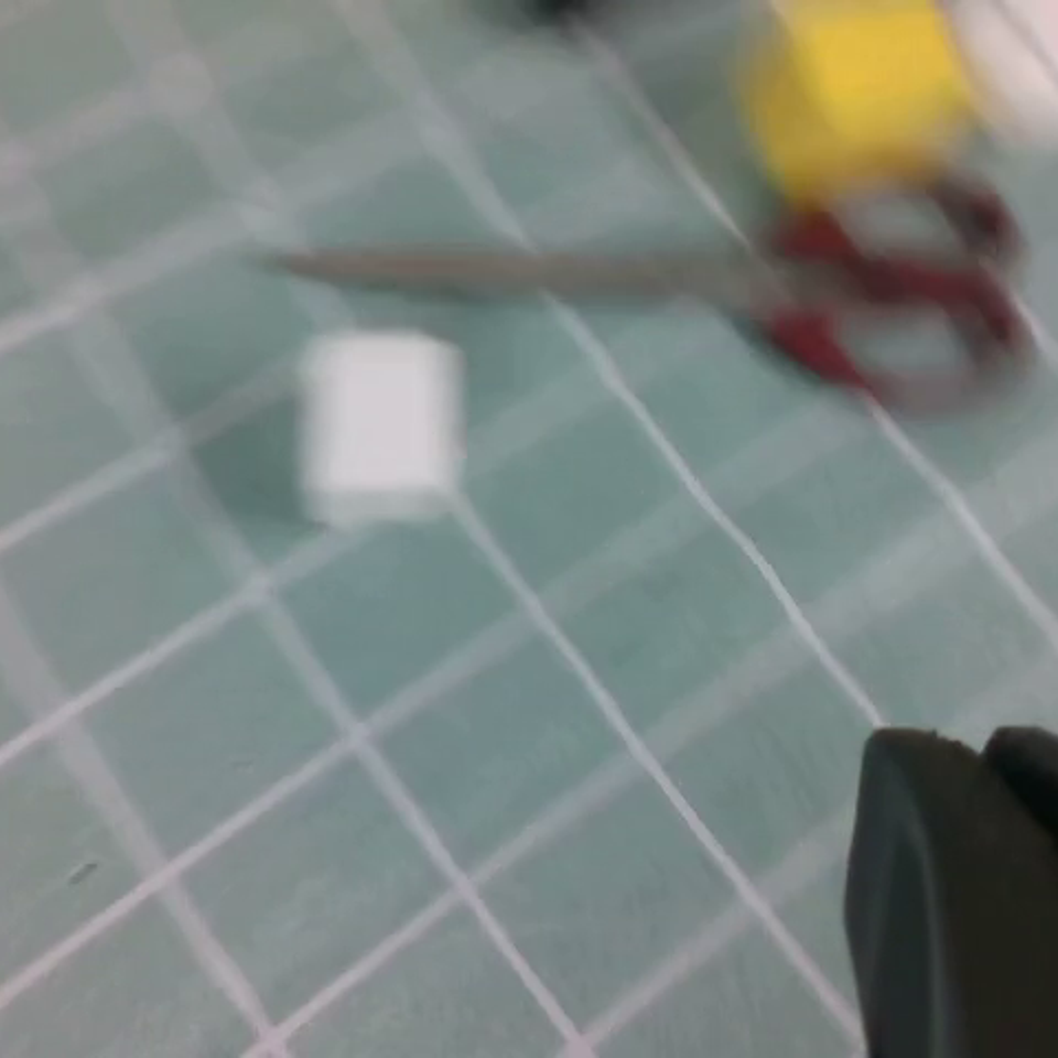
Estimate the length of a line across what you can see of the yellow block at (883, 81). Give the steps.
Actual size ≈ 5.2 cm
Endpoints: (748, 114), (963, 63)
Size in pixels = √((963 - 748)² + (114 - 63)²) = 221 px
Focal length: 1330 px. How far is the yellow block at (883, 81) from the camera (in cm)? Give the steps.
Distance from the camera = focal length · actual size / size in pixels = 1330 · 5.2 / 221 = 31.3 cm
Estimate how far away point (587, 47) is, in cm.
34.5
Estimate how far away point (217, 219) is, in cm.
32.1
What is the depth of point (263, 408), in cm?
30.9
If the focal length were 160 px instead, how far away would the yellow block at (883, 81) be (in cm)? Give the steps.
Distance from the camera = focal length · actual size / size in pixels = 160 · 5.2 / 221 = 3.8 cm
